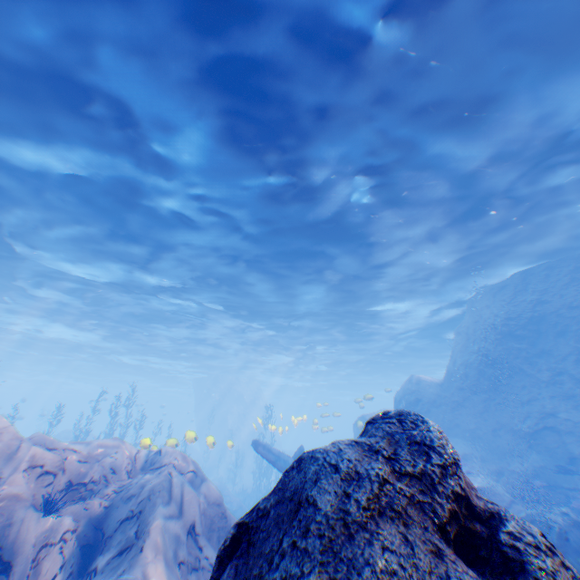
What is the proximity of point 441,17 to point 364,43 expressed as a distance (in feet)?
5.29

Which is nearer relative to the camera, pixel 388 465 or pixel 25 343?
pixel 388 465

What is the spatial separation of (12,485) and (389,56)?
12.2m

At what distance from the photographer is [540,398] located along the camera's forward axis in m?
13.7

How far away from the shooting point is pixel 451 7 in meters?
6.09

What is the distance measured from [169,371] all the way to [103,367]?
30.2 ft

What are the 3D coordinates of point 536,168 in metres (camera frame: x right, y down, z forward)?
(8.14, -4.02, 9.56)

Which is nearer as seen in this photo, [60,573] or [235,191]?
[60,573]

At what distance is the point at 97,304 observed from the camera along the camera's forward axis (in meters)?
21.1

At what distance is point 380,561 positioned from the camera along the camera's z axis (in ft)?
4.55

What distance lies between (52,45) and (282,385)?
51.0m

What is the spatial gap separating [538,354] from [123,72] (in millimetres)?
19987

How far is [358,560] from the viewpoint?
4.55ft

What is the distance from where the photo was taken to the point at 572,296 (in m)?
13.6

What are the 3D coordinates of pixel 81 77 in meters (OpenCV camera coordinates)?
(-5.40, -5.50, 7.50)

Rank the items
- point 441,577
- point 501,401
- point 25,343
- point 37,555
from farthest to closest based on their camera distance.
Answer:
point 25,343
point 501,401
point 37,555
point 441,577

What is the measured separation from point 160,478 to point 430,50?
39.1ft

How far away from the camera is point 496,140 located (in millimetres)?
8742

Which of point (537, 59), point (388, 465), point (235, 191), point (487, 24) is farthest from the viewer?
point (235, 191)

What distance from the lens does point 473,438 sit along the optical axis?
15547 millimetres

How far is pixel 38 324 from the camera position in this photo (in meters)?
25.5

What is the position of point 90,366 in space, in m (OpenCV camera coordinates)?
(-28.64, 10.98, 41.56)

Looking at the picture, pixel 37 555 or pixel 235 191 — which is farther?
pixel 235 191
